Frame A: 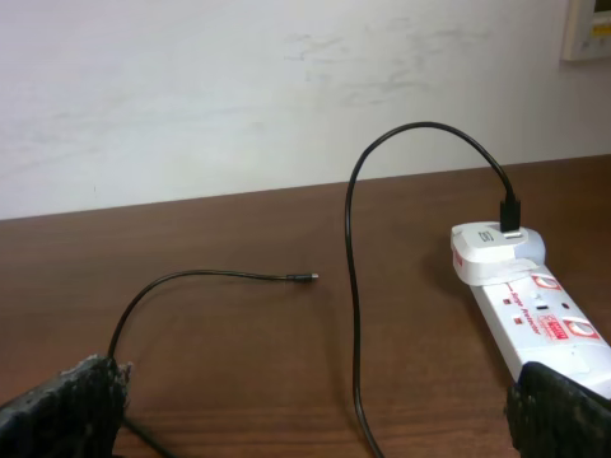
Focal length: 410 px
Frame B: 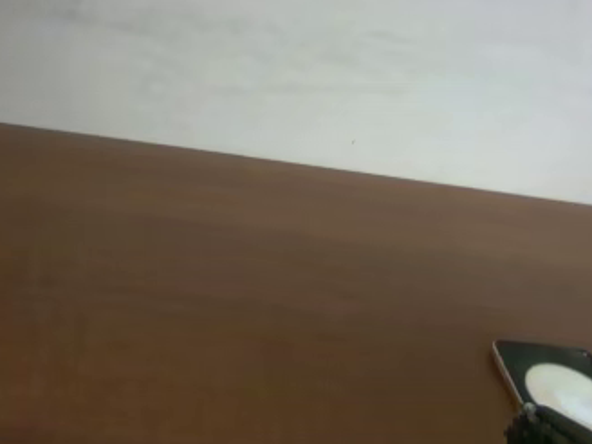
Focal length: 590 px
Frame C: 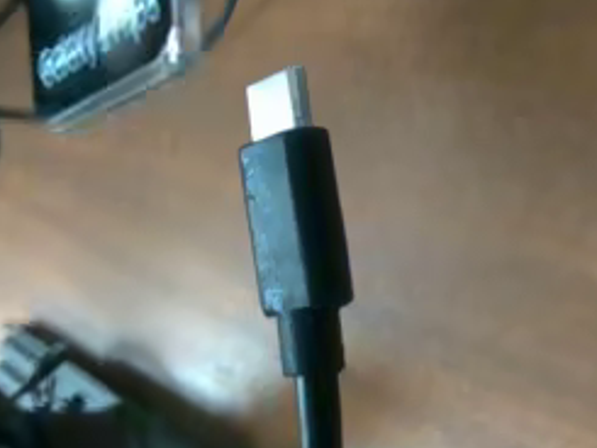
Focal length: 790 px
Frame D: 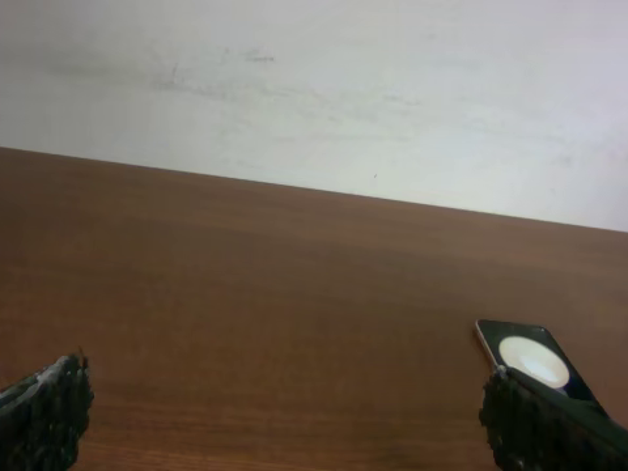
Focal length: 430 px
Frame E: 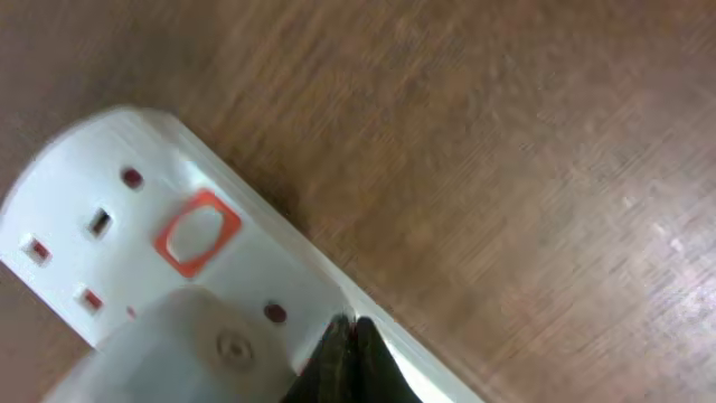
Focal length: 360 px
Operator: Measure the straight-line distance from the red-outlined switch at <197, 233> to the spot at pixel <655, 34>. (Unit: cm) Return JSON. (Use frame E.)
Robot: {"result_cm": 13.5}
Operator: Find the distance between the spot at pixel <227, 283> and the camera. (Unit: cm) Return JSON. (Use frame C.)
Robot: {"result_cm": 47.3}
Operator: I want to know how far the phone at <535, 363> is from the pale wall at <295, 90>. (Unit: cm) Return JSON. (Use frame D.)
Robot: {"result_cm": 41.6}
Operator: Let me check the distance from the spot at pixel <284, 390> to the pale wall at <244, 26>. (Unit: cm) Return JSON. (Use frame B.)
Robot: {"result_cm": 36.2}
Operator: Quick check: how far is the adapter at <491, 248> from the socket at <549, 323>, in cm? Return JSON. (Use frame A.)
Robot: {"result_cm": 6.9}
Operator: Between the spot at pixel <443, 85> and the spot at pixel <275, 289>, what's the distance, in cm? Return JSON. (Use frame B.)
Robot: {"result_cm": 30.2}
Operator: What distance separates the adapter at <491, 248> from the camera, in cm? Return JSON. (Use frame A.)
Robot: {"result_cm": 32.6}
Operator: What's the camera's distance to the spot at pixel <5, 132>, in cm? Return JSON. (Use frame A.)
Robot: {"result_cm": 59.8}
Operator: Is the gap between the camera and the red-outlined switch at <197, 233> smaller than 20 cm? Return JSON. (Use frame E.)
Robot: {"result": true}
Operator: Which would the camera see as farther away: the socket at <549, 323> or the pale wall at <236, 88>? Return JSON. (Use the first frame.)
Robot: {"result": "pale wall"}
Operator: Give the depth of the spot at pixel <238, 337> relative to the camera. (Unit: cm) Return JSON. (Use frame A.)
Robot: {"result_cm": 36.0}
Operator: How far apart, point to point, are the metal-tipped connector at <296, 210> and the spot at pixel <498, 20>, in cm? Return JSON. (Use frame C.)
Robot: {"result_cm": 31.4}
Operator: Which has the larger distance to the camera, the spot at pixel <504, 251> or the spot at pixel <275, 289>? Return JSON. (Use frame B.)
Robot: {"result": "spot at pixel <504, 251>"}
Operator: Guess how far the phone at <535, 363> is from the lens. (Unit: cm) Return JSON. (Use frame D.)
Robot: {"result_cm": 36.7}
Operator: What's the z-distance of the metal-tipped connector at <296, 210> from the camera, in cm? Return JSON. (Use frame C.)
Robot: {"result_cm": 8.5}
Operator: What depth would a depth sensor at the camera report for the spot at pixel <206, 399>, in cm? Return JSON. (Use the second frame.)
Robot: {"result_cm": 32.4}
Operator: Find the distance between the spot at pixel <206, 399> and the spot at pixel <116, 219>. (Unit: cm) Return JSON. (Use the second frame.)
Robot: {"result_cm": 20.2}
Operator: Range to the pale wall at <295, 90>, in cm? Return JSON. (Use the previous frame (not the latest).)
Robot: {"result_cm": 56.1}
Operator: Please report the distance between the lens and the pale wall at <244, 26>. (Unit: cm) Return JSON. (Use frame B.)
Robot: {"result_cm": 56.0}
